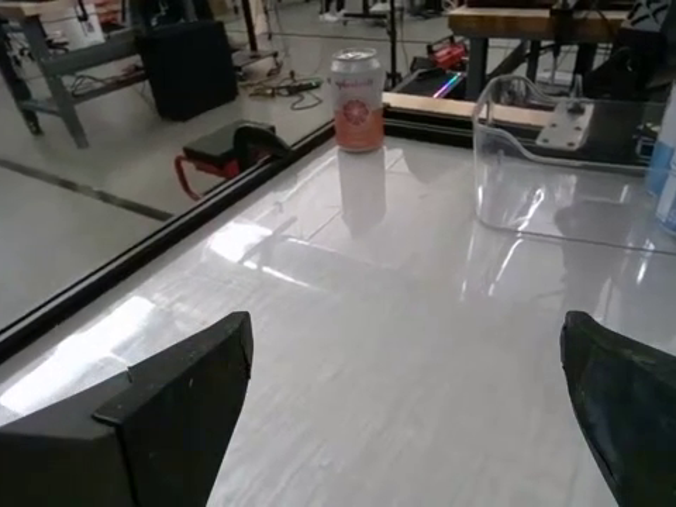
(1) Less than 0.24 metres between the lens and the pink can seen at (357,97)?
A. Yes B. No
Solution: B. No
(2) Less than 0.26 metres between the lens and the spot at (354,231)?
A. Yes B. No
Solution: B. No
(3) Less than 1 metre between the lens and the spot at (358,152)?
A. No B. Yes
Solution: B. Yes
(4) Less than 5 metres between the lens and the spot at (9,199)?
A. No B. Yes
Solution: B. Yes
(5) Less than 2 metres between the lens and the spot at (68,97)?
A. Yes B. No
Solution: B. No
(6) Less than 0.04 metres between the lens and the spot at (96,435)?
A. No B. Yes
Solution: A. No
